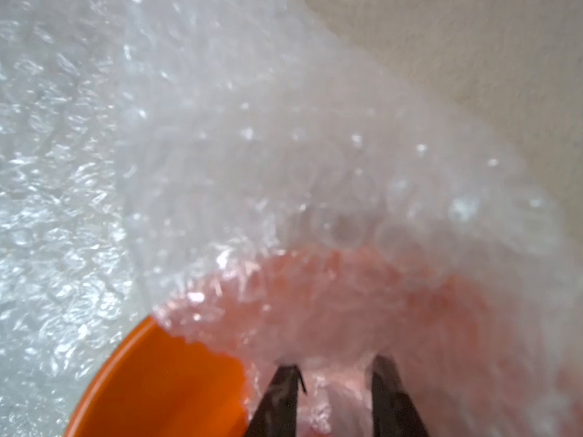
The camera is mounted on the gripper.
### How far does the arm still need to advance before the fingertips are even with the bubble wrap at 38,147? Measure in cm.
8.7

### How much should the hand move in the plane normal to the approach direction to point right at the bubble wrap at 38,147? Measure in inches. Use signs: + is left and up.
(5.4, 1.2)

